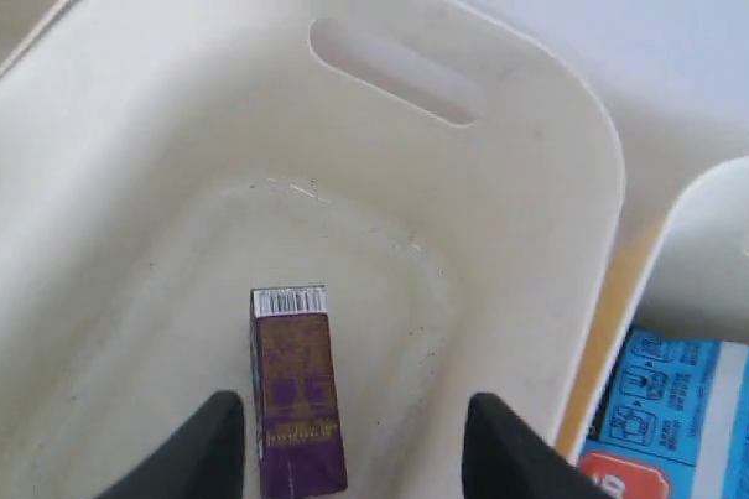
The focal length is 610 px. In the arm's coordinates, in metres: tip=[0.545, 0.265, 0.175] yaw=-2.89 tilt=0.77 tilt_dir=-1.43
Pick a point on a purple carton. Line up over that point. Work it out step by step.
Purple carton: pixel (296, 390)
Where the gripper would land: (319, 480)
Gap right in the picture: about -0.010 m
Gap up in the picture: about 0.033 m
Picture right, in the arm's axes = (cos(yaw), sin(yaw)) = (cos(-2.89), sin(-2.89)) = (-0.969, -0.249)
Picture up, in the arm's axes = (-sin(yaw), cos(yaw)) = (0.249, -0.969)
Move = gap right * picture right + gap up * picture up = -0.010 * (-0.969, -0.249) + 0.033 * (0.249, -0.969) = (0.018, -0.029) m
Goal = tip + move = (0.545, 0.265) + (0.018, -0.029) = (0.563, 0.236) m
Length of the move = sqrt(0.018^2 + (-0.029)^2) = 0.034 m
Lined up already (within 0.02 m)? 0.034 >= 0.02, so no
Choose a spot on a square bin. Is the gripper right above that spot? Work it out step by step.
Square bin: pixel (565, 186)
Where the gripper would land: (319, 480)
Gap right in the picture: about 0.072 m
Gap up in the picture: about 0.089 m
Picture right, in the arm's axes = (cos(yaw), sin(yaw)) = (cos(-2.89), sin(-2.89)) = (-0.969, -0.249)
Picture up, in the arm's axes = (-sin(yaw), cos(yaw)) = (0.249, -0.969)
Move = gap right * picture right + gap up * picture up = 0.072 * (-0.969, -0.249) + 0.089 * (0.249, -0.969) = (-0.048, -0.104) m
Goal = tip + move = (0.545, 0.265) + (-0.048, -0.104) = (0.497, 0.161) m
Length of the move = sqrt((-0.048)^2 + (-0.104)^2) = 0.115 m
Lined up (within 0.02 m)? 0.115 >= 0.02, so no
